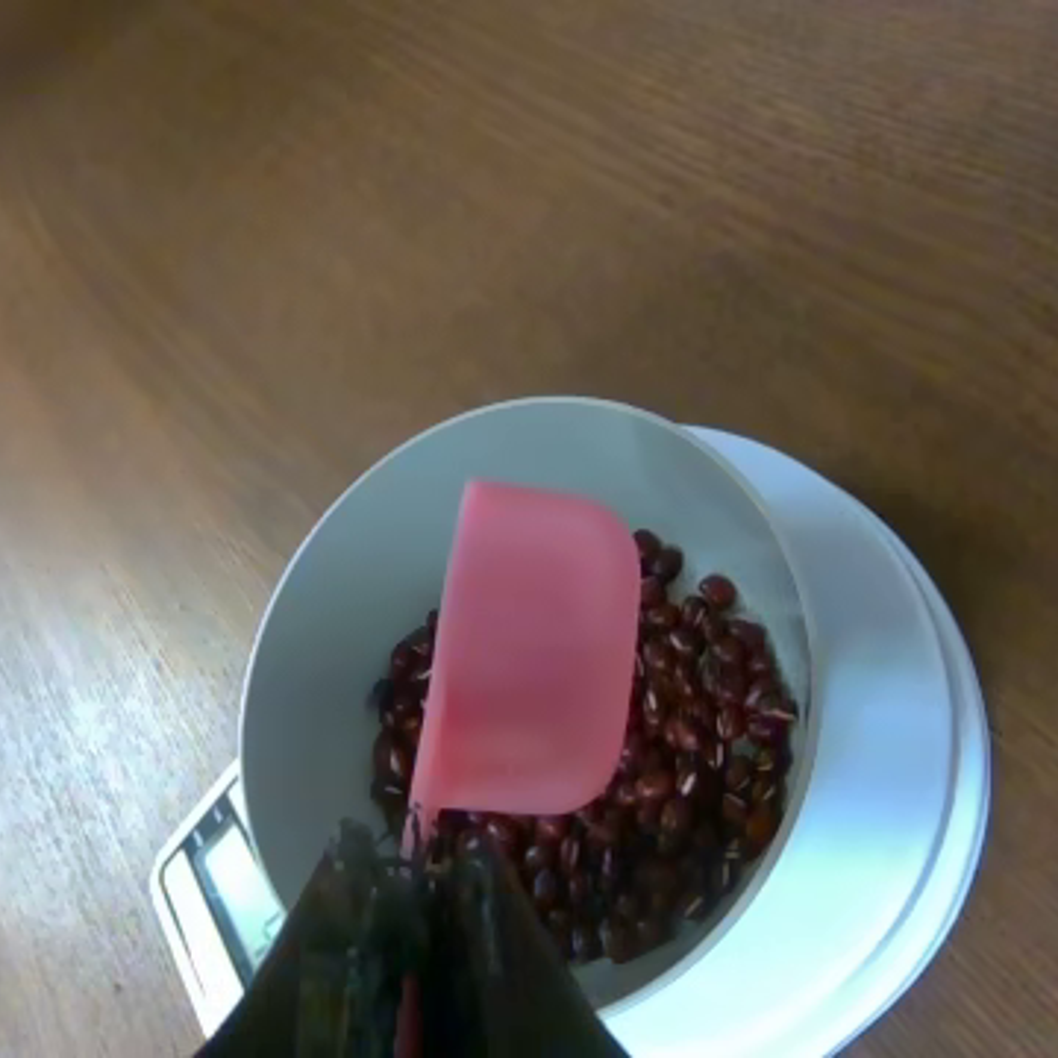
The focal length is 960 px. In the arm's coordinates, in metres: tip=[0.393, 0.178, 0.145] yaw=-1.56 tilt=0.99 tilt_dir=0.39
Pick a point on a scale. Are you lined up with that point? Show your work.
Scale: at (824, 953)
Going straight down, the gripper lands at: (712, 935)
Gap right in the image ≈ 0.018 m
Gap up in the image ≈ -0.003 m
Image right, in the arm's axes = (cos(yaw), sin(yaw)) = (cos(-1.56), sin(-1.56)) = (0.011, -1.000)
Image up, in the arm's axes = (-sin(yaw), cos(yaw)) = (1.000, 0.011)
Move = gap right × image right + gap up × image up = 0.018 × (0.011, -1.000) + (-0.003) × (1.000, 0.011) = (-0.003, -0.018) m
Target = tip + move = (0.393, 0.178) + (-0.003, -0.018) = (0.390, 0.160) m
Length of the move = √((-0.003)² + (-0.018)²) = 0.018 m
Lined up (within 0.02 m)? 0.018 < 0.02, so yes
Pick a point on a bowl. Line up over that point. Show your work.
Bowl: at (601, 451)
Going straight down, the gripper lands at: (712, 935)
Gap right in the image ≈ -0.004 m
Gap up in the image ≈ 0.092 m
Image right, in the arm's axes = (cos(yaw), sin(yaw)) = (cos(-1.56), sin(-1.56)) = (0.011, -1.000)
Image up, in the arm's axes = (-sin(yaw), cos(yaw)) = (1.000, 0.011)
Move = gap right × image right + gap up × image up = -0.004 × (0.011, -1.000) + 0.092 × (1.000, 0.011) = (0.092, 0.005) m
Target = tip + move = (0.393, 0.178) + (0.092, 0.005) = (0.485, 0.183) m
Length of the move = √(0.092² + 0.005²) = 0.092 m
Lined up before the move (within 0.02 m)? 0.092 ≥ 0.02, so no
